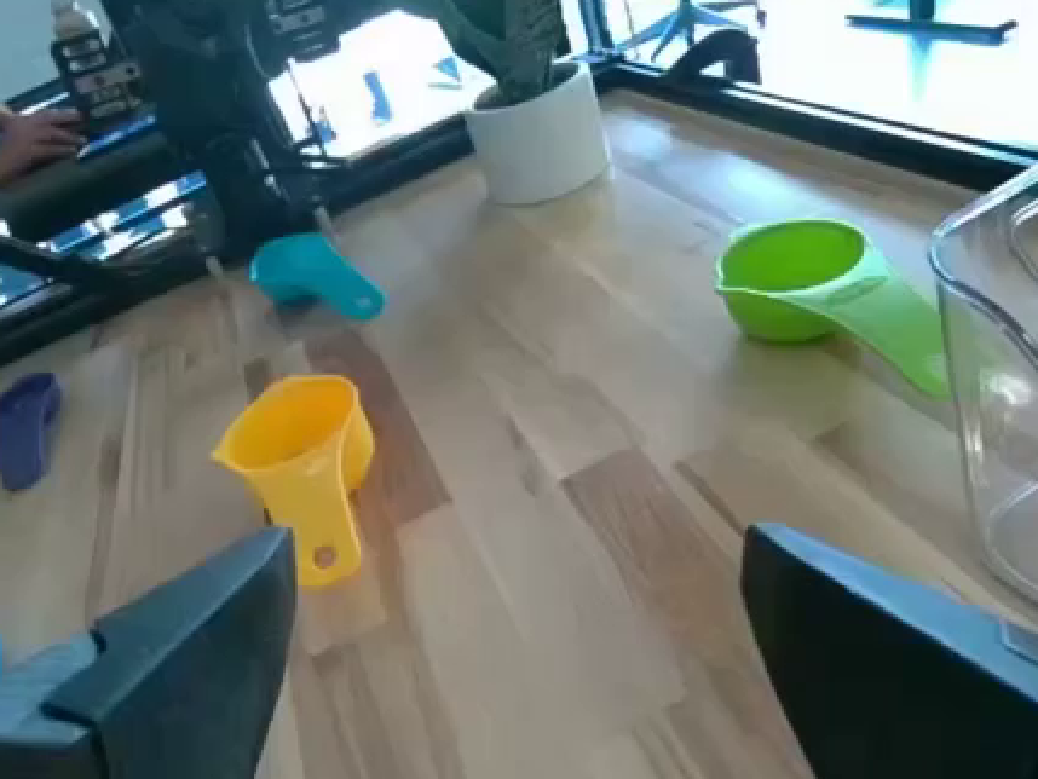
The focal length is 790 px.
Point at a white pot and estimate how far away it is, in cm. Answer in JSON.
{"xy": [543, 153], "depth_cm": 57.2}
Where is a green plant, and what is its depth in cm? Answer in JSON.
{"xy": [499, 20], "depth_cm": 52.1}
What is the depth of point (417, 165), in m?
0.743
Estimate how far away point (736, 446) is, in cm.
32.5
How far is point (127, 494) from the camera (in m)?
0.459
